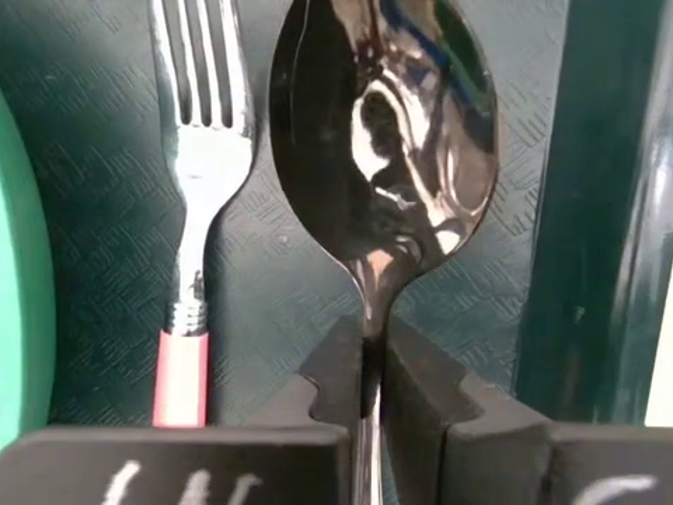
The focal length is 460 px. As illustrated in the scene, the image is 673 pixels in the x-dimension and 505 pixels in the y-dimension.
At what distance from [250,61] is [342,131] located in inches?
1.62

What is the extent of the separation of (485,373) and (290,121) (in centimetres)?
7.7

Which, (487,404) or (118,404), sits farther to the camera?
(118,404)

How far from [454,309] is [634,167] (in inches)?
1.99

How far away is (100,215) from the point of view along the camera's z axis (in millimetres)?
126

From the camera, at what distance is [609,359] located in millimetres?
107

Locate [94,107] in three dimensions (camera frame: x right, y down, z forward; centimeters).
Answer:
(-6.8, -4.1, 12.3)

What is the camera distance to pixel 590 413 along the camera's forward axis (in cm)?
10.9

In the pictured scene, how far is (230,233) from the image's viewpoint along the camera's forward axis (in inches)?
4.75

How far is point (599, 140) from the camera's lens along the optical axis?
0.344 feet

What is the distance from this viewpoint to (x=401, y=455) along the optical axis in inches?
3.05

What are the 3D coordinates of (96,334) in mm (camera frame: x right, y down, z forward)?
(-71, 24, 129)

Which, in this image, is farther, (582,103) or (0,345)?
(0,345)

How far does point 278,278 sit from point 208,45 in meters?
0.062

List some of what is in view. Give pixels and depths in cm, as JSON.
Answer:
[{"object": "fork", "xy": [194, 155], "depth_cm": 11.5}, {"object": "spoon", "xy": [384, 133], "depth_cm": 9.2}]

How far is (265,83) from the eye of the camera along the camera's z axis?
0.380 ft

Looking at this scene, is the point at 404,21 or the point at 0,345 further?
the point at 0,345

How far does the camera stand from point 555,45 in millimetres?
106
